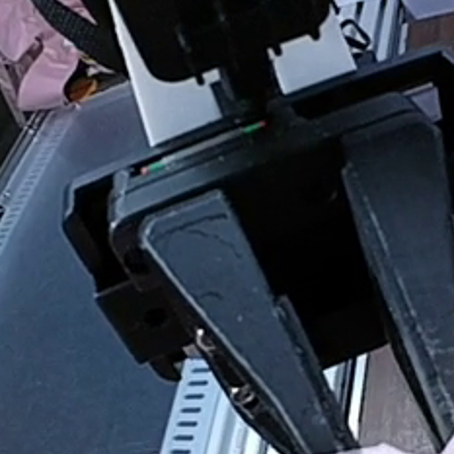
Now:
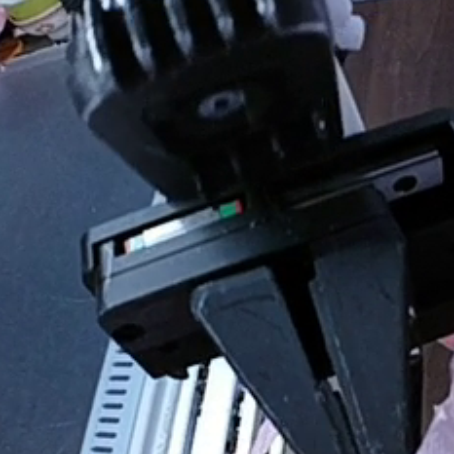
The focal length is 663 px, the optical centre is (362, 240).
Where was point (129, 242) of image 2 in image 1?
moved
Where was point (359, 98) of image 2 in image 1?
hidden
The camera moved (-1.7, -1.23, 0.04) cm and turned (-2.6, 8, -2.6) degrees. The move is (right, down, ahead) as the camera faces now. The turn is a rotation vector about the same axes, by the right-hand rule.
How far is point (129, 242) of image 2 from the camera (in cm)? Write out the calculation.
Same point in image 1: it moved, so can't triangulate
Estimated depth ≈ 14.9 cm
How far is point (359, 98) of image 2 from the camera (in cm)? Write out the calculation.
Same point in image 1: hidden, so can't triangulate
Estimated depth ≈ 56.8 cm
